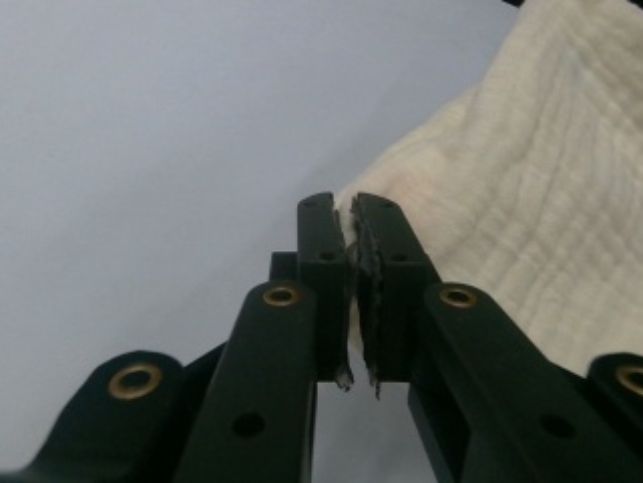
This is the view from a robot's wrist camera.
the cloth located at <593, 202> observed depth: 0.182 metres
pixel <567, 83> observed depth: 0.189 metres
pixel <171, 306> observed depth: 0.158 metres
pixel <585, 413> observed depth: 0.052 metres
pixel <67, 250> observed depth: 0.168 metres
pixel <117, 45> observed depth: 0.236 metres
